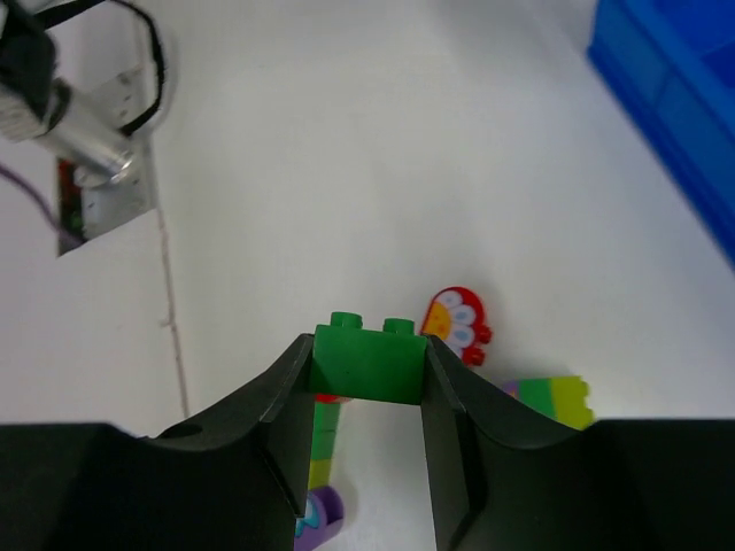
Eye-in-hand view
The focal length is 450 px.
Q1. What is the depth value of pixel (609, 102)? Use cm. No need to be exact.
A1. 34 cm.

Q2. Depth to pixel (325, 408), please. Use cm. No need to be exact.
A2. 31 cm.

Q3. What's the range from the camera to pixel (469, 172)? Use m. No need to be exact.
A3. 0.36 m.

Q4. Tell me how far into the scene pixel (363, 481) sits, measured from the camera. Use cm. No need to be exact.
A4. 32 cm.

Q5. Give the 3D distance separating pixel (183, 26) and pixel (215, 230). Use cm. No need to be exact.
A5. 29 cm.

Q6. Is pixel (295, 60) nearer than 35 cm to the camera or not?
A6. No.

